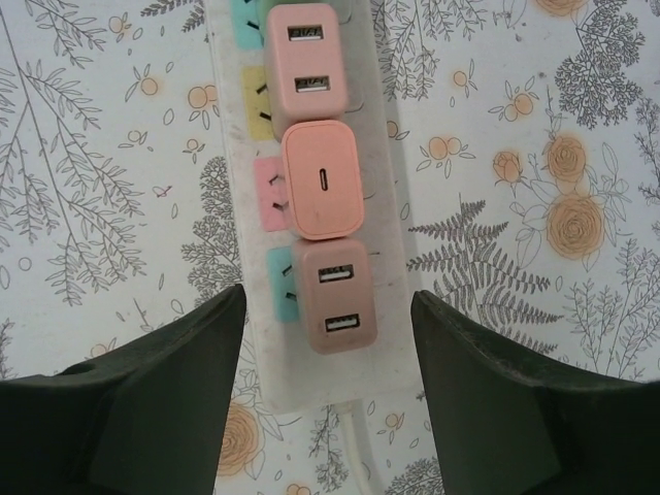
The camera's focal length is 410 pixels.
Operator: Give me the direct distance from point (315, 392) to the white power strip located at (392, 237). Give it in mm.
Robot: around 82 mm
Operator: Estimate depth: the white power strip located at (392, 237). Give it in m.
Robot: around 0.196 m
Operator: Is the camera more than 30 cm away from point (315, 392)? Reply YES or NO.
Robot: NO
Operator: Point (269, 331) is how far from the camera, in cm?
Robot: around 18.6 cm
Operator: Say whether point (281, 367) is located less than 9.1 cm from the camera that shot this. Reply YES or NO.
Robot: NO
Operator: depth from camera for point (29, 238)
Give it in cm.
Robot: around 19.7 cm
